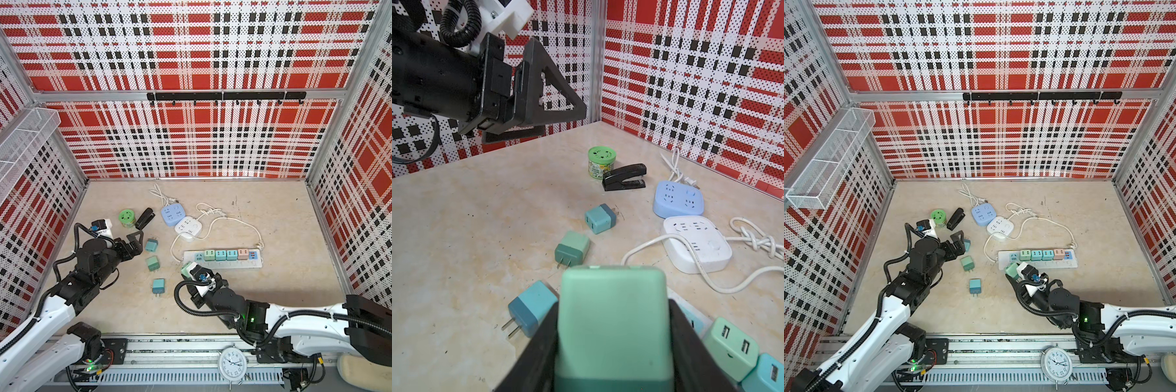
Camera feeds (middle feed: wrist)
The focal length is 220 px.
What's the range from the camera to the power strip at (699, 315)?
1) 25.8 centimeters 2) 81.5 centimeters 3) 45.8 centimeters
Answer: 1
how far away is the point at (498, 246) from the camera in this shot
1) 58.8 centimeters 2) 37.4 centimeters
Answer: 2
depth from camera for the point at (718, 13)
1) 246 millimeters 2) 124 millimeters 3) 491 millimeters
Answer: 3
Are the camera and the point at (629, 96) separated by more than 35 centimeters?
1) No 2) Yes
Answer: 2
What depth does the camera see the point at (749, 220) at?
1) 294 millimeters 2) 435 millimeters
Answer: 2
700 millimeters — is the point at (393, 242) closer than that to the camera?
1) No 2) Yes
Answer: 2
